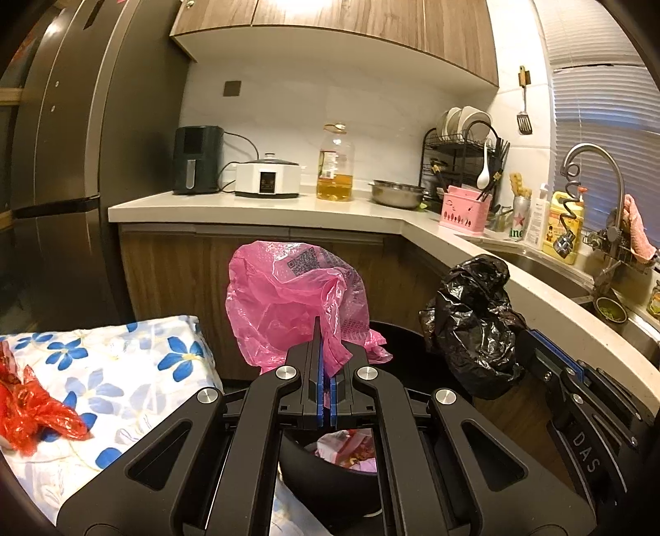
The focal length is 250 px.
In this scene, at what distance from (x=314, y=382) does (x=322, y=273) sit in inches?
2.04

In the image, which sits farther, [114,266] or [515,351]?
[114,266]

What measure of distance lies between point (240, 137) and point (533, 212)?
1.314 m

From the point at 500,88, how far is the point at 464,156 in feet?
1.672

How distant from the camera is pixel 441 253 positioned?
517 mm

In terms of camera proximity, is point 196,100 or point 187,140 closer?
point 187,140

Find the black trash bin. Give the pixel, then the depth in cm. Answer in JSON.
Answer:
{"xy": [326, 474], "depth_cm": 14.5}

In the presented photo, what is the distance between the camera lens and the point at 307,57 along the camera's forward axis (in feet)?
3.119

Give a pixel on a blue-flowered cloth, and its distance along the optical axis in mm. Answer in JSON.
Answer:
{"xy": [124, 371], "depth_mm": 252}

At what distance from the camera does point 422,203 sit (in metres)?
1.223

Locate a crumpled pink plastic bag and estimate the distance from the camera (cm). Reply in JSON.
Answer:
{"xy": [289, 297], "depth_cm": 11.5}

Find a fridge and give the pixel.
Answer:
(62, 165)

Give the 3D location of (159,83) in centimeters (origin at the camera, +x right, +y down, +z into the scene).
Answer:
(-71.3, -76.3, 67.8)

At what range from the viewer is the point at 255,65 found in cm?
95.3

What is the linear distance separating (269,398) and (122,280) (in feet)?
3.167

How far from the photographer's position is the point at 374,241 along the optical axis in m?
0.772

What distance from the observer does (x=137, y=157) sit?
703 millimetres

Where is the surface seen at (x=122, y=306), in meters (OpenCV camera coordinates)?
(-0.758, 0.163, 0.689)

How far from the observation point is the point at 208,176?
0.927m

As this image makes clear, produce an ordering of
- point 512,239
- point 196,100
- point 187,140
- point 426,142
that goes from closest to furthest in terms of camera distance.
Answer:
point 512,239 → point 187,140 → point 196,100 → point 426,142

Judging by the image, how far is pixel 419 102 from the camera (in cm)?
112.2
